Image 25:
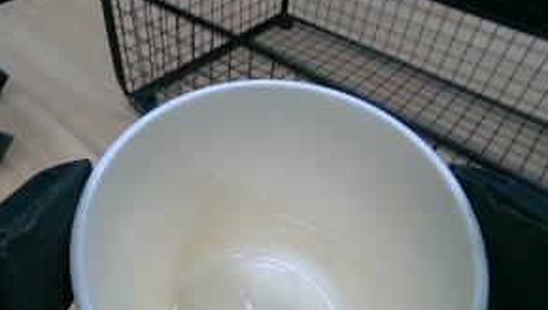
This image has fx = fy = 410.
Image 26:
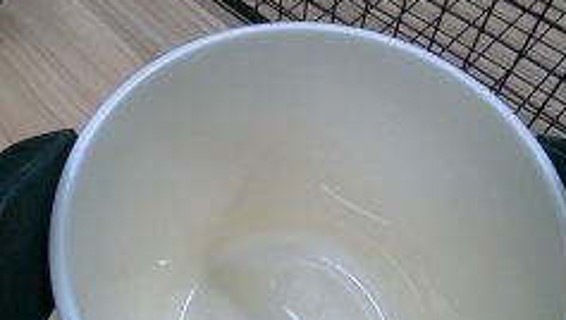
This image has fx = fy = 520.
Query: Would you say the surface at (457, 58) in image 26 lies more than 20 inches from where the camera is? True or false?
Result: False
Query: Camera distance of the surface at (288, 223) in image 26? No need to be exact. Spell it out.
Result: Five inches
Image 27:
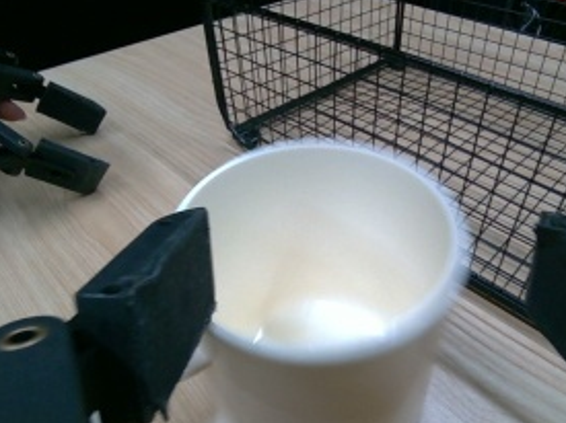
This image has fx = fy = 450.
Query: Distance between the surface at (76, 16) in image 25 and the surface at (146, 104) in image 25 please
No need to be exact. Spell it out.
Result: Seven inches
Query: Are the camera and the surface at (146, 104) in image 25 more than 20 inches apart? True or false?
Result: False
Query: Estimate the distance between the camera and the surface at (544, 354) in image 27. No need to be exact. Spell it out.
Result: Seven inches
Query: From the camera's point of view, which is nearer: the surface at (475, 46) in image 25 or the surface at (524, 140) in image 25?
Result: The surface at (524, 140) in image 25
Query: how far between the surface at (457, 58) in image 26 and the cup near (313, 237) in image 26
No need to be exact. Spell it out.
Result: Six inches
